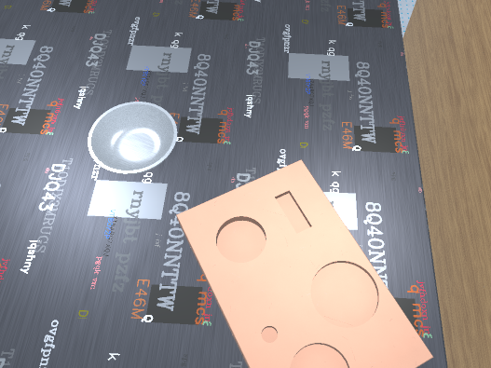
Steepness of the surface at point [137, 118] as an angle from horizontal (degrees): 44 deg
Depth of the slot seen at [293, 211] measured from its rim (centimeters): 0.5 cm
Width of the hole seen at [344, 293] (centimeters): 5.4 cm
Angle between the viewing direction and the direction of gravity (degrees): 30 deg
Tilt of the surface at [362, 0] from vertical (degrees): 90 deg
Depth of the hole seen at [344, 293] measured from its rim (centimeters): 0.4 cm
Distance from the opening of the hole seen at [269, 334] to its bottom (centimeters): 0.5 cm
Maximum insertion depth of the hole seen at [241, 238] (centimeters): 0.9 cm
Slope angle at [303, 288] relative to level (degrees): 0 deg
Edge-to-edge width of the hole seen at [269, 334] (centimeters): 1.2 cm
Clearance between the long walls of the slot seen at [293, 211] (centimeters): 1.5 cm
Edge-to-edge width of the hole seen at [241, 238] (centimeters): 4.2 cm
